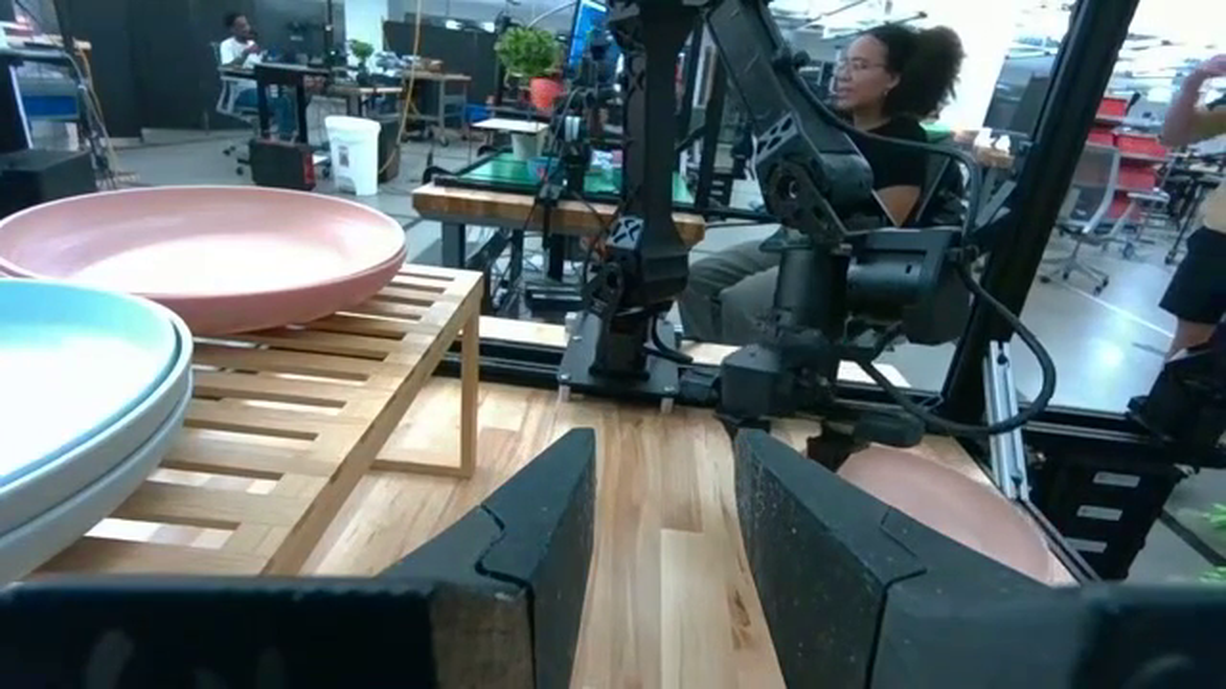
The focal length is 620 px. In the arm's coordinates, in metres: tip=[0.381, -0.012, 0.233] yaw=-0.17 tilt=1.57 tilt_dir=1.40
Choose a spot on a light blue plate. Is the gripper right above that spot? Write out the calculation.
Light blue plate: pixel (79, 383)
Spot straight below the gripper: below the image
Error right in the image ≈ -0.195 m
Error up in the image ≈ 0.101 m
Image right, in the arm's axes = (cos(yaw), sin(yaw)) = (cos(-0.17), sin(-0.17)) = (0.986, -0.169)
Image up, in the arm's axes = (-sin(yaw), cos(yaw)) = (0.169, 0.986)
Move = error right * image right + error up * image up = -0.195 * (0.986, -0.169) + 0.101 * (0.169, 0.986) = (-0.175, 0.133) m
New position = tip + move = (0.381, -0.012) + (-0.175, 0.133) = (0.206, 0.121) m
Length of the move = sqrt((-0.175)^2 + 0.133^2) = 0.220 m
Lined up (within 0.02 m)? 0.220 >= 0.02, so no
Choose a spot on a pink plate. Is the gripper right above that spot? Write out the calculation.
Pink plate: pixel (192, 249)
Spot straight below the gripper: below the image
Error right in the image ≈ -0.256 m
Error up in the image ≈ 0.260 m
Image right, in the arm's axes = (cos(yaw), sin(yaw)) = (cos(-0.17), sin(-0.17)) = (0.986, -0.169)
Image up, in the arm's axes = (-sin(yaw), cos(yaw)) = (0.169, 0.986)
Move = error right * image right + error up * image up = -0.256 * (0.986, -0.169) + 0.260 * (0.169, 0.986) = (-0.208, 0.300) m
New position = tip + move = (0.381, -0.012) + (-0.208, 0.300) = (0.173, 0.288) m
Length of the move = sqrt((-0.208)^2 + 0.300^2) = 0.365 m
Lined up (within 0.02 m)? 0.365 >= 0.02, so no
